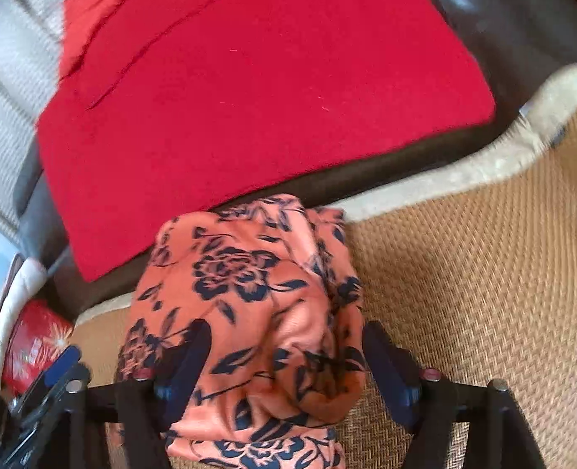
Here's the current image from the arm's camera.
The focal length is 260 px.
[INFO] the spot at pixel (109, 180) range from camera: 42.2cm
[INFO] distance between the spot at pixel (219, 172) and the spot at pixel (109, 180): 26.0cm
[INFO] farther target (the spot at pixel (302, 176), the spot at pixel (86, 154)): the spot at pixel (86, 154)
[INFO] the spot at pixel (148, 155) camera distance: 39.1cm
